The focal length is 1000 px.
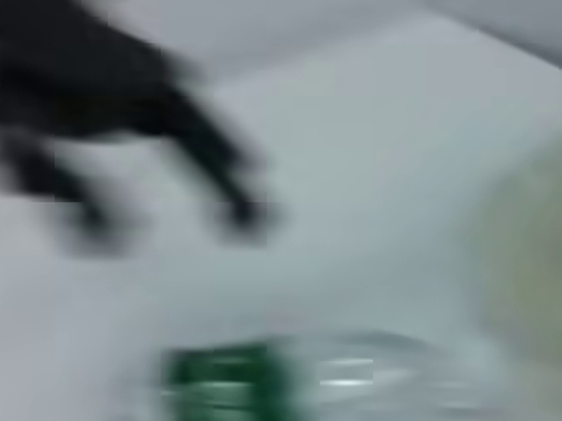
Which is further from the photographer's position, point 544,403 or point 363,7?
point 363,7

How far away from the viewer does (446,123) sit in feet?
2.25

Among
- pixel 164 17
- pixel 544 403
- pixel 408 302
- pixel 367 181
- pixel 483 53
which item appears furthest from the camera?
pixel 164 17

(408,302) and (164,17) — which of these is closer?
(408,302)

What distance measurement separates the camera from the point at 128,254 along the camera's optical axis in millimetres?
625

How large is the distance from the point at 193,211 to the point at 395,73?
0.691 ft

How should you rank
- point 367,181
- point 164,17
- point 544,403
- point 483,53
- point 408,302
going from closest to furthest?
1. point 544,403
2. point 408,302
3. point 367,181
4. point 483,53
5. point 164,17

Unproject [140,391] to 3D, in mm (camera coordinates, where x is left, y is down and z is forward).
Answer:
(71, 92, 512)

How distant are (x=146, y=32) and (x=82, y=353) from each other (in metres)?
0.43

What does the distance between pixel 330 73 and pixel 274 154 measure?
126 mm

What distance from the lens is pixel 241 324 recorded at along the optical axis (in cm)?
54.0

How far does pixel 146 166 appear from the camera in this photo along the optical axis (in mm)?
719

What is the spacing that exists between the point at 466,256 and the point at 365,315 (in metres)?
0.07

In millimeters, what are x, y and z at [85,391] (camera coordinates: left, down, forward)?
(99, 93, 520)

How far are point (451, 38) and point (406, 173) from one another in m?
0.20

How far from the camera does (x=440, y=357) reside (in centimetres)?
48.5

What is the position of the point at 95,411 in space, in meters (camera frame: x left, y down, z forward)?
(0.092, 0.100, 0.506)

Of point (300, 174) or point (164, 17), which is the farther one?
point (164, 17)

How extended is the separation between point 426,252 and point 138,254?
179 mm

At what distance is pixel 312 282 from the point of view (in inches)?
22.04

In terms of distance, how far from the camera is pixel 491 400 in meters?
0.45

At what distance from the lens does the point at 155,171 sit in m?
0.71

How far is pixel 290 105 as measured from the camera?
756 mm
